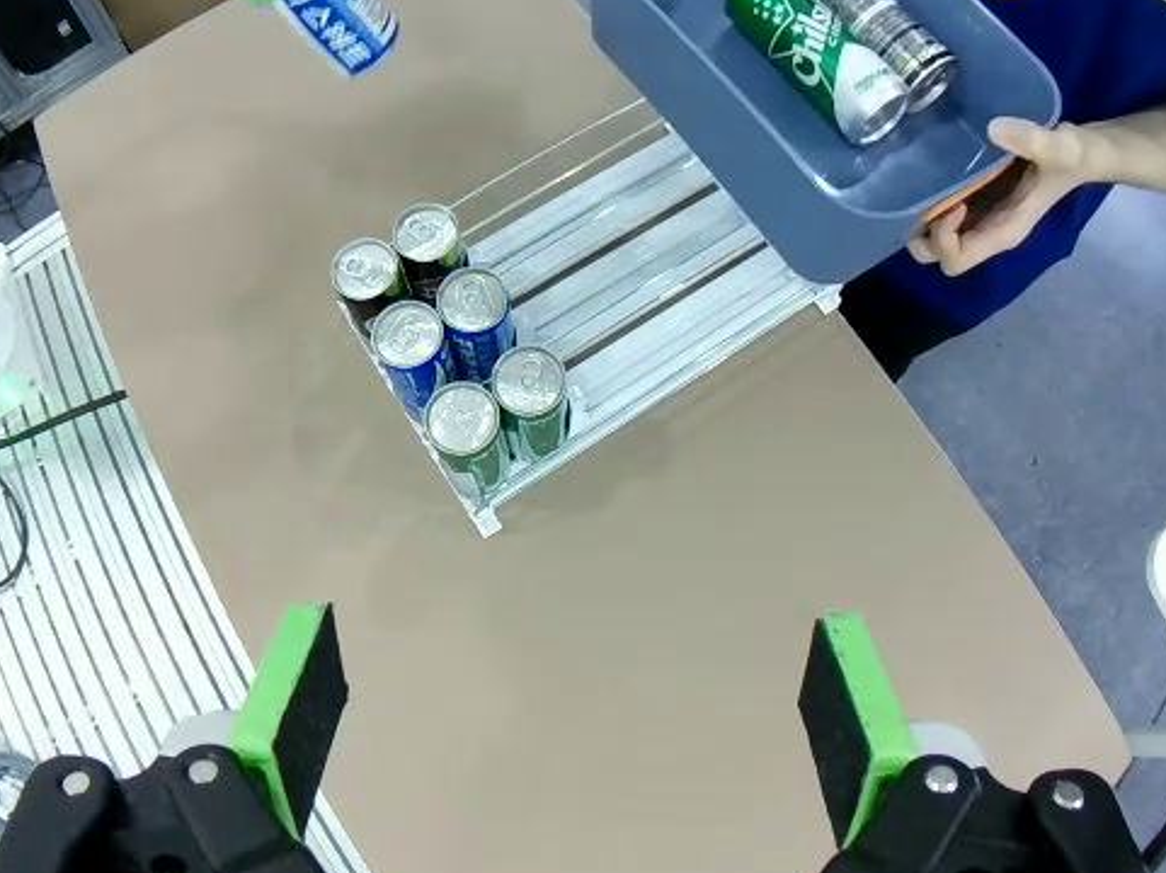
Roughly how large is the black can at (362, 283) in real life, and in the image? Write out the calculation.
True size ~ 5.3 cm
Opposite edges: (342, 302), (394, 254)
Size in the image = sqrt((394 - 342)**2 + (302 - 254)**2) = 71 px
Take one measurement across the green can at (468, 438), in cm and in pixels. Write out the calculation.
True size ~ 4.4 cm
Opposite edges: (434, 446), (498, 433)
Size in the image = sqrt((498 - 434)**2 + (446 - 433)**2) = 65 px
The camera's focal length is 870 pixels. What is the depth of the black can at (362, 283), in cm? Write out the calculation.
Depth = focal length * true size / size in the image = 870 * 5.3 / 71 = 64.9 cm
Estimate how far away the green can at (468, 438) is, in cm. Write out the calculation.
Depth = focal length * true size / size in the image = 870 * 4.4 / 65 = 58.9 cm
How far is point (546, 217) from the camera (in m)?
0.796
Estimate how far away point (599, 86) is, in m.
0.854
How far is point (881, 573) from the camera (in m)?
0.683
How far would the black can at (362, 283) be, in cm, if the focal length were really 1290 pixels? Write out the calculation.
Depth = focal length * true size / size in the image = 1290 * 5.3 / 71 = 96.3 cm
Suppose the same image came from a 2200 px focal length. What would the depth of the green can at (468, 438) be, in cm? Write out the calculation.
Depth = focal length * true size / size in the image = 2200 * 4.4 / 65 = 148.9 cm
